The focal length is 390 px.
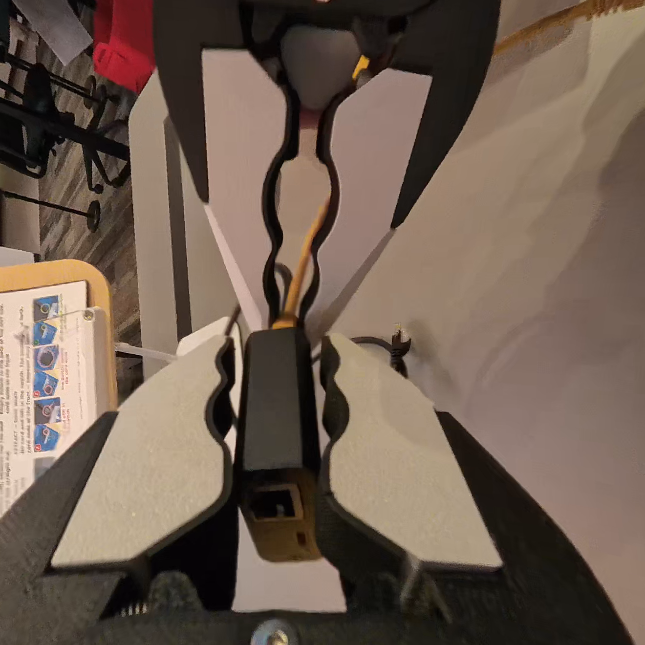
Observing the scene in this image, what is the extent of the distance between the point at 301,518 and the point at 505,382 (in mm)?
242

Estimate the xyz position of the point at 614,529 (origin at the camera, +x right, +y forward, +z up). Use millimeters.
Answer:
(171, 241, -126)

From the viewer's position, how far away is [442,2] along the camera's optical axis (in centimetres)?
11.6

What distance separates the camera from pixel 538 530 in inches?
2.64

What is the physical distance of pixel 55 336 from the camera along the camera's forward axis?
0.400 m

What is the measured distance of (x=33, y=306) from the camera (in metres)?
0.410

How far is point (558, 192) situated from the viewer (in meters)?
0.291

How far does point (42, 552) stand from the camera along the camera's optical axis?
54mm

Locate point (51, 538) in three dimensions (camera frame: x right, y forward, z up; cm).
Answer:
(-4.5, 5.6, -3.6)

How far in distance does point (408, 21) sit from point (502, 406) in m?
0.246

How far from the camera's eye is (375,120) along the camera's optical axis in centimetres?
12.5

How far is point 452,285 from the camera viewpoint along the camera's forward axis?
32.9 cm

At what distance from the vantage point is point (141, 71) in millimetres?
2451

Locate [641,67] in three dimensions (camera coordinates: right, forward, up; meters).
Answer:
(0.181, 0.273, 0.142)
